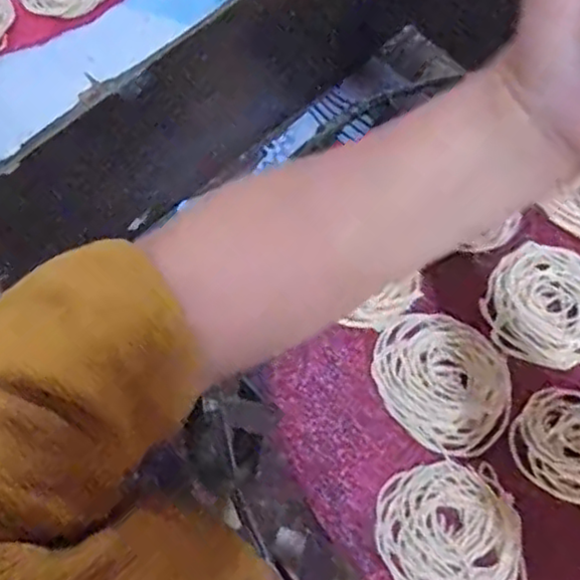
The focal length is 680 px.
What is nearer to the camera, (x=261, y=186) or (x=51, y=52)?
(x=261, y=186)

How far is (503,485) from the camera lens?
41.7 cm

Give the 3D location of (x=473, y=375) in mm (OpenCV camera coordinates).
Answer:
(107, 49, 434)

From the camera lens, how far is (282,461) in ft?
1.346

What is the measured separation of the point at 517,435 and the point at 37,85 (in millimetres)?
377

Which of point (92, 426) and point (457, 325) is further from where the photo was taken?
point (457, 325)

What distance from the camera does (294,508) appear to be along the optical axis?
40.3 centimetres

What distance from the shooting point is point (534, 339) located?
1.457ft

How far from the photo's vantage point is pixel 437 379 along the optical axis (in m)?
0.432

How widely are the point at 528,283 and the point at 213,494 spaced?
233 millimetres

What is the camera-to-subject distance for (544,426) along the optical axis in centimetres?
42.9

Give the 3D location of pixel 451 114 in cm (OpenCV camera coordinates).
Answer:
(6.5, -7.3, 28.6)

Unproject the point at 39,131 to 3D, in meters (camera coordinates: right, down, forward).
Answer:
(-0.169, -0.107, 0.434)

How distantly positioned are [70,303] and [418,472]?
0.230 meters

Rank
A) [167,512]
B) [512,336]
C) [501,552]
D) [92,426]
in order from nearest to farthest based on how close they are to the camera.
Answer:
[92,426] → [167,512] → [501,552] → [512,336]

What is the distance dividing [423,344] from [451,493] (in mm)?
85

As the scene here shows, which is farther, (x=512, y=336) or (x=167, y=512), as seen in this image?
(x=512, y=336)

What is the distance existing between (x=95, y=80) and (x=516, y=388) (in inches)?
13.13

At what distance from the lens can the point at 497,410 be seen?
0.430 metres

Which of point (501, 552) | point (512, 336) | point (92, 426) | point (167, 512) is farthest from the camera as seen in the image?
point (512, 336)

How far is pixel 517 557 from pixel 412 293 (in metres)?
0.153

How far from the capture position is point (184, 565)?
28.5 cm

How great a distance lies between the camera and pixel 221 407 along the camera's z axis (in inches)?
16.19
